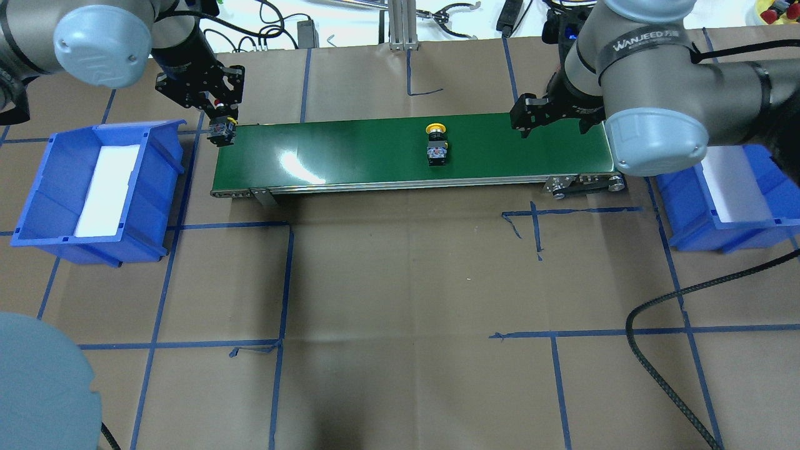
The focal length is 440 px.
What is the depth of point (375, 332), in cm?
79.3
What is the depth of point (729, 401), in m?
0.720
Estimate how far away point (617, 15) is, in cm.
39.5
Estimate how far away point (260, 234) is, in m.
0.892
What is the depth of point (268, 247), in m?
0.875
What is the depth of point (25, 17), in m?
0.414
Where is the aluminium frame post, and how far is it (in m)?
(402, 13), 0.971 m
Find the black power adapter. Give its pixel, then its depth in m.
(510, 11), 1.198 m
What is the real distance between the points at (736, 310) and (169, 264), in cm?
106.6
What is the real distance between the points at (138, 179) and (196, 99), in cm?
23.3
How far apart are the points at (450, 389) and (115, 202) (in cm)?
76.1
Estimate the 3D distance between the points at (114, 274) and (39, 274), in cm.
15.7
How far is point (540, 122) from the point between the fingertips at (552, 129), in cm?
7.9
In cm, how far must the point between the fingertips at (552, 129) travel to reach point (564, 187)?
20.4
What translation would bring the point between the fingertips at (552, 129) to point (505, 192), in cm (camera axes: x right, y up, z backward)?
-2.3, -8.3, -20.9
